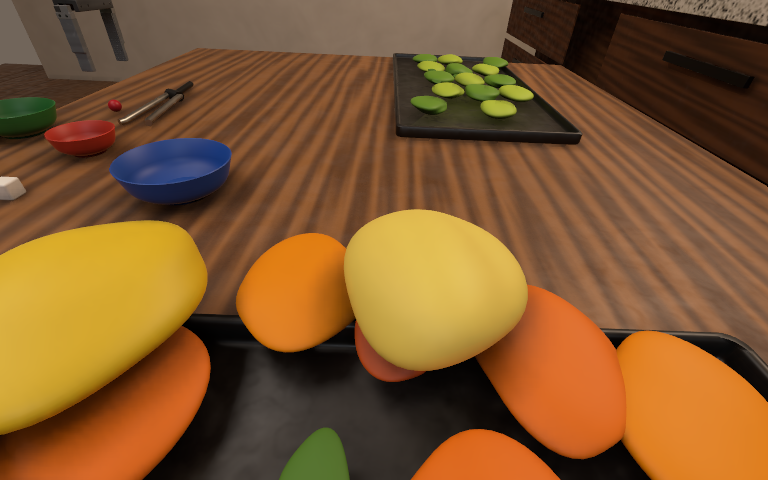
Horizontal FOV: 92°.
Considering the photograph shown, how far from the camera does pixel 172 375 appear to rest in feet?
0.96

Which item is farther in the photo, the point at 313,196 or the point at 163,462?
the point at 313,196

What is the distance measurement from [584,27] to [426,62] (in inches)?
58.00

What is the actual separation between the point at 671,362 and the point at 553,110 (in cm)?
87.7

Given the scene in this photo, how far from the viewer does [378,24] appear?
139.67 inches

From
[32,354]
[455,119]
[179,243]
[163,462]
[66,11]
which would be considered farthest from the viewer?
[455,119]

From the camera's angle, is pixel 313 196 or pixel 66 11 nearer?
pixel 313 196

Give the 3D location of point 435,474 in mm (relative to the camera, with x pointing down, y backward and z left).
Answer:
(156, -246, -34)

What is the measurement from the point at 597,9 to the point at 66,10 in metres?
2.42

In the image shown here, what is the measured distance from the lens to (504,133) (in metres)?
0.88

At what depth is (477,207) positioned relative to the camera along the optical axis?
2.117 ft

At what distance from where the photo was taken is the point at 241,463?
0.948 feet

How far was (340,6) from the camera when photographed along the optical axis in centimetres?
346.4

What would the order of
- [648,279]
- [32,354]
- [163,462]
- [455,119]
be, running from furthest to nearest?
[455,119], [648,279], [163,462], [32,354]

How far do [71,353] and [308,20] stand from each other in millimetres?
3977

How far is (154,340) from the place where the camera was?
10.96 inches

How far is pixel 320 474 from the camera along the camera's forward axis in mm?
241

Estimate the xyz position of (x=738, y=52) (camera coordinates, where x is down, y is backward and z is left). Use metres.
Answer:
(-0.517, -1.019, -0.977)

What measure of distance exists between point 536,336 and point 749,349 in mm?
225

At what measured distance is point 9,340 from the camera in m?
0.24

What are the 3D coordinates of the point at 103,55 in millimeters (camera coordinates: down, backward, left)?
(-1866, -3738, 2837)

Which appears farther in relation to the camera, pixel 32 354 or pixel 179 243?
pixel 179 243

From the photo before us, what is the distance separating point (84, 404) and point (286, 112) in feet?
2.87
